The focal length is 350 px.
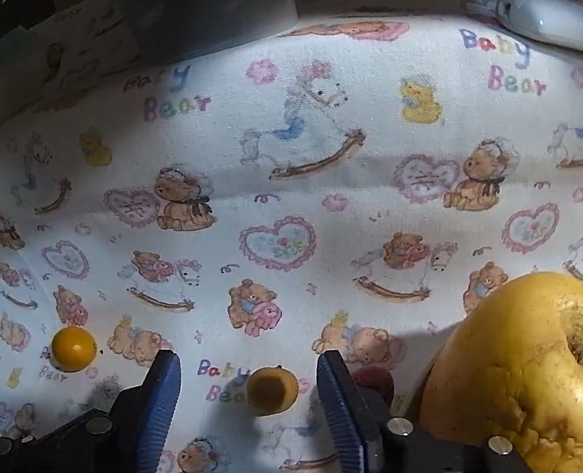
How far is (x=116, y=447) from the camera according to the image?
0.212 feet

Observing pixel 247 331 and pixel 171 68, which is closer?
pixel 171 68

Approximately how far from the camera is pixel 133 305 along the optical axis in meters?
0.199

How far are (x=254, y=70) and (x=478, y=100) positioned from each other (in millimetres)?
84

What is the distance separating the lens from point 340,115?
122 millimetres

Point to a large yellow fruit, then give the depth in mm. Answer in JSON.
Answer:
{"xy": [534, 374], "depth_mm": 74}

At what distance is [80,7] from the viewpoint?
19.7 cm

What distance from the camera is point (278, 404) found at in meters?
0.147

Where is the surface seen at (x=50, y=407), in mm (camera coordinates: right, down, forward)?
(-152, 108, 165)

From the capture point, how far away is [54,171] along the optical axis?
139mm

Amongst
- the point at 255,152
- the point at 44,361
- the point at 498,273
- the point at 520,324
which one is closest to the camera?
the point at 520,324

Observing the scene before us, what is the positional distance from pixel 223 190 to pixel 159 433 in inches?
3.91

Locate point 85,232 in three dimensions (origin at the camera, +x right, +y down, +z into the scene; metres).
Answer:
(-0.111, -0.004, 0.167)

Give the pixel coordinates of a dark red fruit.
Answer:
(376, 380)

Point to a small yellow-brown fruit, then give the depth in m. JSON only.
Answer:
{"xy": [272, 389], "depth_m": 0.147}

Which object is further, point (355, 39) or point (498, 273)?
point (498, 273)

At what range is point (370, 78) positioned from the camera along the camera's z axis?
0.371 ft

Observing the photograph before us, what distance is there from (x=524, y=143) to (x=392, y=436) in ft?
0.408

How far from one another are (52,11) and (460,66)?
1.039 feet

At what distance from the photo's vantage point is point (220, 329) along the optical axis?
193mm
